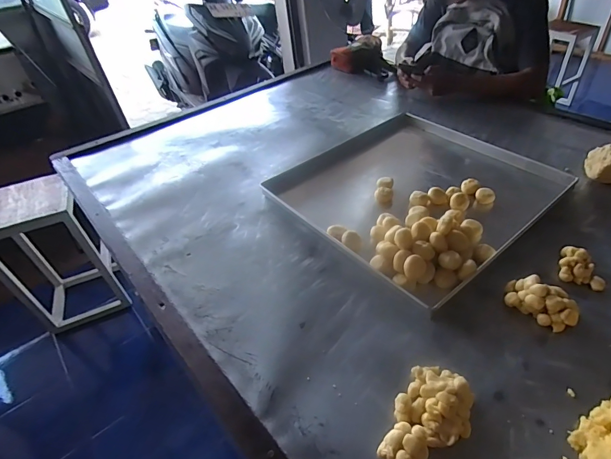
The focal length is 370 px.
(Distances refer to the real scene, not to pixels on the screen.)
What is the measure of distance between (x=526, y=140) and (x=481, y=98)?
0.286m

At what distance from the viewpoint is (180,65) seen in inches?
92.48

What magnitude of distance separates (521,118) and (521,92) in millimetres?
163

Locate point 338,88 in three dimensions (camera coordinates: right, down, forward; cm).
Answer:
(12.3, -49.9, 136.6)

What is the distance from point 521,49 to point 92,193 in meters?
1.279

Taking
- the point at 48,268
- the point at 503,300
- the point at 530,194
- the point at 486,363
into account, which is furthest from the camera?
the point at 48,268

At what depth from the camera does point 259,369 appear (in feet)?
1.839

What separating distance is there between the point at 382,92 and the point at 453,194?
679mm

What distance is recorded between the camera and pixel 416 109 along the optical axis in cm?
117.9

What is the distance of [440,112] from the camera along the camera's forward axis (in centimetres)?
115.7

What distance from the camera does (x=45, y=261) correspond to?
4.919ft

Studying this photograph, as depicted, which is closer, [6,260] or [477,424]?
[477,424]

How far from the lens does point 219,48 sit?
2.185 metres

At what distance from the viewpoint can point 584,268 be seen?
593 millimetres

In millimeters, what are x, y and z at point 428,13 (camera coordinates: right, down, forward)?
(438, -753, 1327)

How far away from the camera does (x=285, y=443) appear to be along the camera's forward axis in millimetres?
466

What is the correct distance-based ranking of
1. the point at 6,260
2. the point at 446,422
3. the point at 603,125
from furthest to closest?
the point at 6,260 → the point at 603,125 → the point at 446,422

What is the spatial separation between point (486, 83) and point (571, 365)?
1.000 m

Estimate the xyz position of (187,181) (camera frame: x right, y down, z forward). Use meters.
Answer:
(-0.295, -0.119, 0.994)

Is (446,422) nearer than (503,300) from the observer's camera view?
Yes

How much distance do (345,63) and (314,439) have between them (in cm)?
132.6

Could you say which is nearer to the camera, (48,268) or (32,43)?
(48,268)

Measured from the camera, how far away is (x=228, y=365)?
567 millimetres
